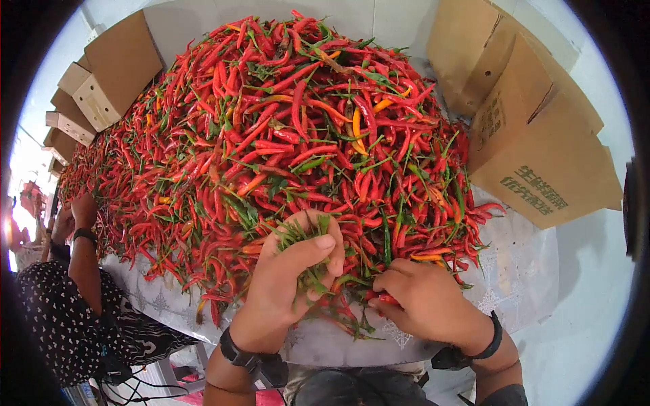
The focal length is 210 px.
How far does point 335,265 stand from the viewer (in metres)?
0.164

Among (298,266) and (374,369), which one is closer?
(298,266)

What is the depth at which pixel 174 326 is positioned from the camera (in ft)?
0.854

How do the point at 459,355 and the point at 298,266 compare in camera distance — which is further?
the point at 459,355

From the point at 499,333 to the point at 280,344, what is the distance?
28.3cm

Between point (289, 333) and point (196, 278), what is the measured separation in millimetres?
167

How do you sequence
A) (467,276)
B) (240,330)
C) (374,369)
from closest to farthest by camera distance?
(240,330)
(467,276)
(374,369)

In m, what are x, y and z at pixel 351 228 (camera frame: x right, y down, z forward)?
(0.032, 0.023, 0.246)

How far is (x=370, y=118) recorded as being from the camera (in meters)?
0.230

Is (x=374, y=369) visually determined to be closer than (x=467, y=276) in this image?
No

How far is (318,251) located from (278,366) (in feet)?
0.471

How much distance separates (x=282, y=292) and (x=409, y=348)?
0.231 m

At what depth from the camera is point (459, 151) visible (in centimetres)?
32.0

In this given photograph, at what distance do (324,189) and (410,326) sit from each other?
0.188 m

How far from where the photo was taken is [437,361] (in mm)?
193

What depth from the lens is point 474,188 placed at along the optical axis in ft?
1.015

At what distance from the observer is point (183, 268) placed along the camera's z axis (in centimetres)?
29.4

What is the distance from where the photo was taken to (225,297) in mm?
273

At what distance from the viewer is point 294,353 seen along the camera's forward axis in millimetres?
250

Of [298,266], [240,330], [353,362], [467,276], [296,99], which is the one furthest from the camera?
[467,276]

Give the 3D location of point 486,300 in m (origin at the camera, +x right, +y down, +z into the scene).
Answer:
(0.276, 0.156, 0.249)

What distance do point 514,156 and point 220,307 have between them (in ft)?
1.658

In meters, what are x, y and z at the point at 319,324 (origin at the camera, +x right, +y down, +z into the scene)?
(-0.008, 0.160, 0.259)
